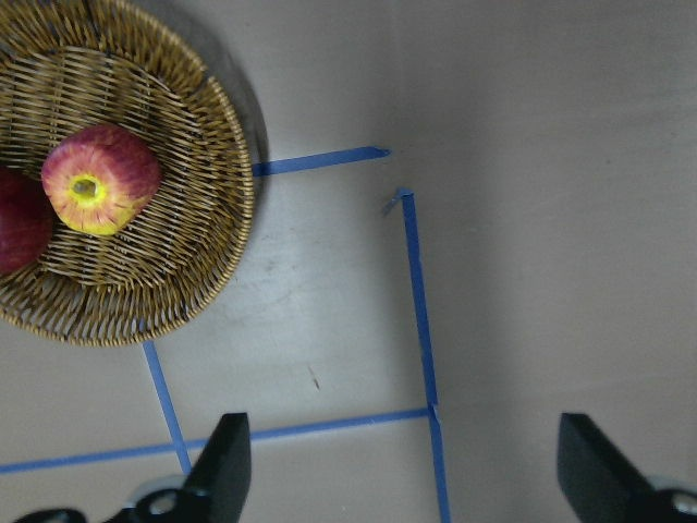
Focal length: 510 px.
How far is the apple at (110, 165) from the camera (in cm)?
33.7
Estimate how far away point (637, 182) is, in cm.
39.9
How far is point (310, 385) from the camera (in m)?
0.45
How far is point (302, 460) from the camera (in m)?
0.47
